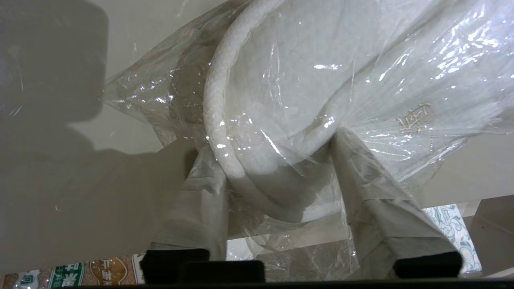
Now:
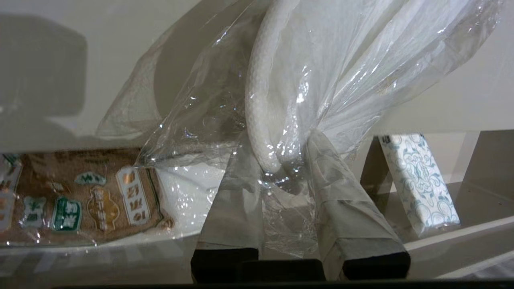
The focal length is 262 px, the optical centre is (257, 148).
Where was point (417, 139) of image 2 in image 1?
hidden
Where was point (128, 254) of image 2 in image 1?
out of view
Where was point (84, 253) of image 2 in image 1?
out of view
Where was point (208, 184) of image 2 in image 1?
hidden
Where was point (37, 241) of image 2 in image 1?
out of view
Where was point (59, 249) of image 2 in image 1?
out of view
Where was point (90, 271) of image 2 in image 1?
out of view
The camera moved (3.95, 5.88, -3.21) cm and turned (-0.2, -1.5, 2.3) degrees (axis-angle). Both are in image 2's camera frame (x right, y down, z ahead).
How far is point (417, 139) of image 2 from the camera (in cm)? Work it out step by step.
Same point in image 1: hidden, so can't triangulate
Estimated depth ≈ 50.3 cm
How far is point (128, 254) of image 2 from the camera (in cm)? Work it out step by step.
Same point in image 1: out of view, so can't triangulate
Estimated depth ≈ 34.9 cm
